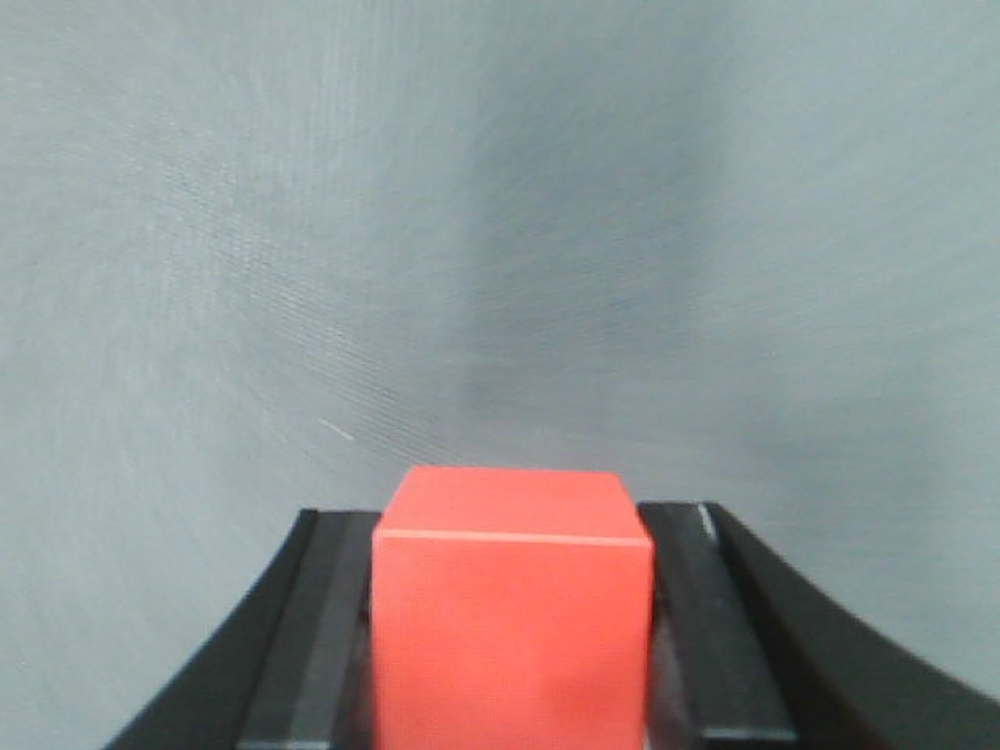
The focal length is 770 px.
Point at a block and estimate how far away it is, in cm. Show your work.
Pixel: (511, 611)
Edge pixels: (371, 608), (652, 608)
Apparent span = 652 - 371 = 281 px
Actual span ≈ 3.5 cm
Depth = focal length · actual span / apparent span = 770 · 3.5 / 281 = 9.6 cm
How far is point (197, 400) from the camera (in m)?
0.194
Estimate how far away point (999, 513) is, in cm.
18.7
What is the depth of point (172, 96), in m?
0.197
